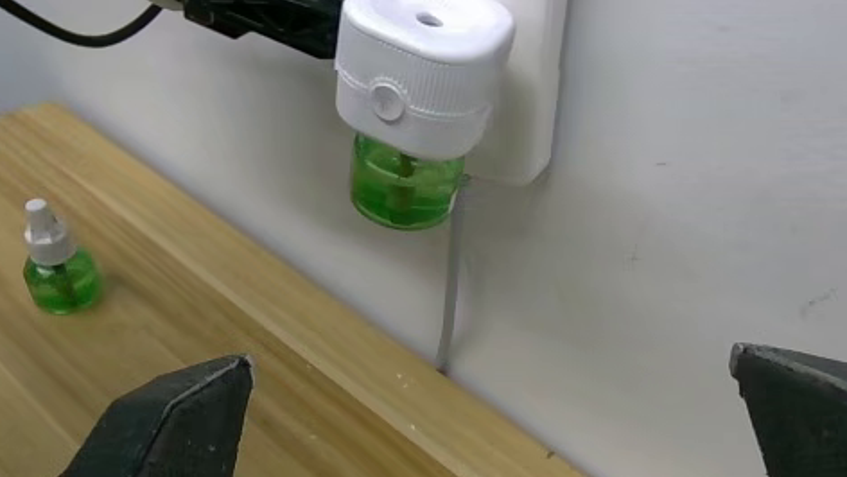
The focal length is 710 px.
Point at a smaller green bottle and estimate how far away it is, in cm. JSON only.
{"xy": [63, 278], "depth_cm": 45.6}
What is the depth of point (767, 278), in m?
0.287
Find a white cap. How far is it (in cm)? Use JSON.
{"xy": [426, 42], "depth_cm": 23.8}
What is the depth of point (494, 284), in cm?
40.4
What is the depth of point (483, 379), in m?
0.455
